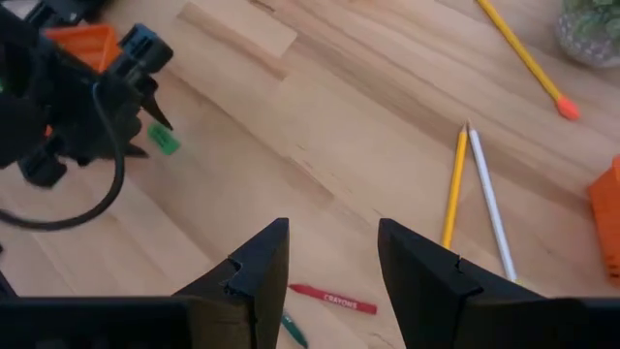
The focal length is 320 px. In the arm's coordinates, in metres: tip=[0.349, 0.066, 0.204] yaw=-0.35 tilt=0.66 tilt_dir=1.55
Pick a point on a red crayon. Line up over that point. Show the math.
Red crayon: at (306, 290)
Where the gripper would land: (371, 249)
Error right in the picture ≈ -0.064 m
Error up in the picture ≈ -0.039 m
Picture right, in the arm's axes = (cos(yaw), sin(yaw)) = (cos(-0.35), sin(-0.35)) = (0.939, -0.343)
Picture up, in the arm's axes = (-sin(yaw), cos(yaw)) = (0.343, 0.939)
Move = error right × picture right + error up × picture up = -0.064 × (0.939, -0.343) + (-0.039) × (0.343, 0.939) = (-0.073, -0.015) m
New position = tip + move = (0.349, 0.066) + (-0.073, -0.015) = (0.276, 0.051) m
Distance to move = √((-0.073)² + (-0.015)²) = 0.075 m
Lined up before moving (within 0.02 m)? 0.075 ≥ 0.02, so no
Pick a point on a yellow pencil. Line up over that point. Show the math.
Yellow pencil: at (567, 107)
Where the gripper would land: (371, 249)
Error right in the picture ≈ 0.195 m
Error up in the picture ≈ 0.134 m
Picture right, in the arm's axes = (cos(yaw), sin(yaw)) = (cos(-0.35), sin(-0.35)) = (0.939, -0.343)
Picture up, in the arm's axes = (-sin(yaw), cos(yaw)) = (0.343, 0.939)
Move = error right × picture right + error up × picture up = 0.195 × (0.939, -0.343) + 0.134 × (0.343, 0.939) = (0.229, 0.059) m
New position = tip + move = (0.349, 0.066) + (0.229, 0.059) = (0.578, 0.125) m
Distance to move = √(0.229² + 0.059²) = 0.236 m
Lined up before moving (within 0.02 m)? 0.236 ≥ 0.02, so no
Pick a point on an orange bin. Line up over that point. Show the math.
Orange bin: at (604, 190)
Where the gripper would land: (371, 249)
Error right in the picture ≈ 0.197 m
Error up in the picture ≈ 0.047 m
Picture right, in the arm's axes = (cos(yaw), sin(yaw)) = (cos(-0.35), sin(-0.35)) = (0.939, -0.343)
Picture up, in the arm's axes = (-sin(yaw), cos(yaw)) = (0.343, 0.939)
Move = error right × picture right + error up × picture up = 0.197 × (0.939, -0.343) + 0.047 × (0.343, 0.939) = (0.201, -0.023) m
New position = tip + move = (0.349, 0.066) + (0.201, -0.023) = (0.550, 0.043) m
Distance to move = √(0.201² + (-0.023)²) = 0.202 m
Lined up before moving (within 0.02 m)? 0.202 ≥ 0.02, so no
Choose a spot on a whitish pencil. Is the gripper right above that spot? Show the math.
Whitish pencil: at (475, 140)
Where the gripper would land: (371, 249)
Error right in the picture ≈ 0.108 m
Error up in the picture ≈ 0.107 m
Picture right, in the arm's axes = (cos(yaw), sin(yaw)) = (cos(-0.35), sin(-0.35)) = (0.939, -0.343)
Picture up, in the arm's axes = (-sin(yaw), cos(yaw)) = (0.343, 0.939)
Move = error right × picture right + error up × picture up = 0.108 × (0.939, -0.343) + 0.107 × (0.343, 0.939) = (0.138, 0.063) m
New position = tip + move = (0.349, 0.066) + (0.138, 0.063) = (0.487, 0.129) m
Distance to move = √(0.138² + 0.063²) = 0.152 m
Lined up (within 0.02 m)? 0.152 ≥ 0.02, so no
